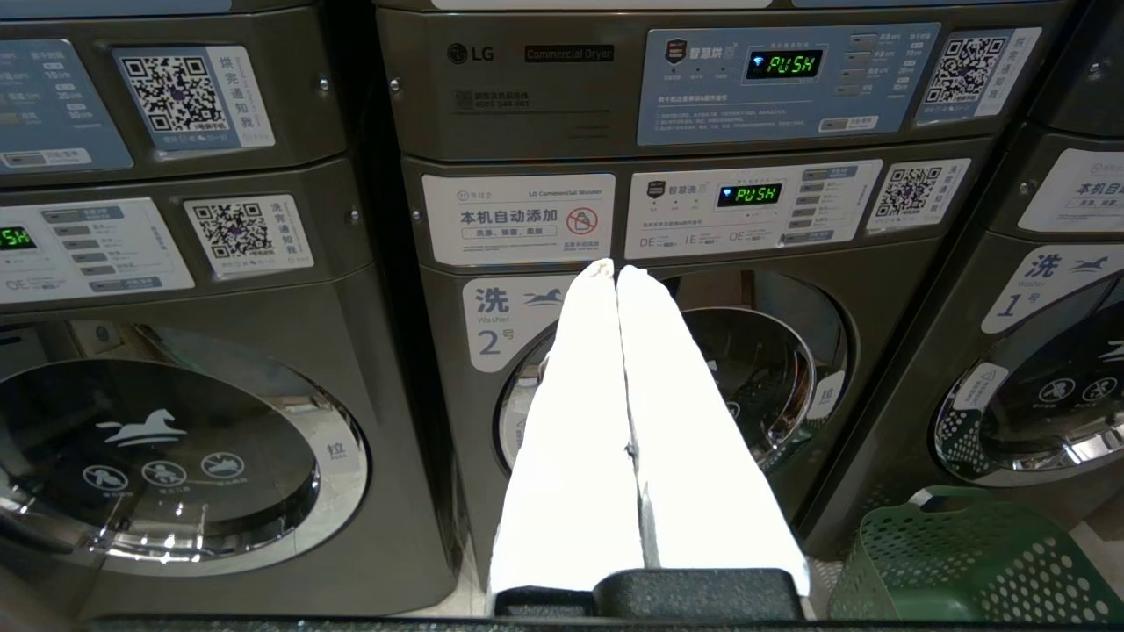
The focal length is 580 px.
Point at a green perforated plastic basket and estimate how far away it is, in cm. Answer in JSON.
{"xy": [957, 562], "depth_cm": 114.2}
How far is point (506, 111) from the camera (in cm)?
50.5
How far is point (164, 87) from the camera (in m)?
0.463
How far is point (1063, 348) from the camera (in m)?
0.840
